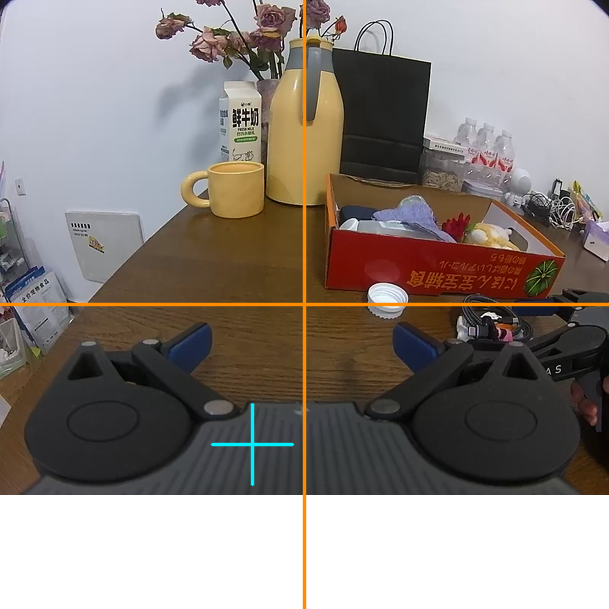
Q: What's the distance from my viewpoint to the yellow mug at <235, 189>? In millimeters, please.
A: 428
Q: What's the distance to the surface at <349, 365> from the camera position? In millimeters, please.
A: 214
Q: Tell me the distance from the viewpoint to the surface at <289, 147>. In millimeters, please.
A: 465
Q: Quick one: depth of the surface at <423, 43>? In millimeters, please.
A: 531
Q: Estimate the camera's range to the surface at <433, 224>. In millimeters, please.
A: 381
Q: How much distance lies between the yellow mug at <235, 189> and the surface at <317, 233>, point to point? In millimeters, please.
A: 144
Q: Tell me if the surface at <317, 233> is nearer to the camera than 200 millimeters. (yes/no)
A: no
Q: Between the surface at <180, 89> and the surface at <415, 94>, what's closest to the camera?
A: surface at <415, 94>
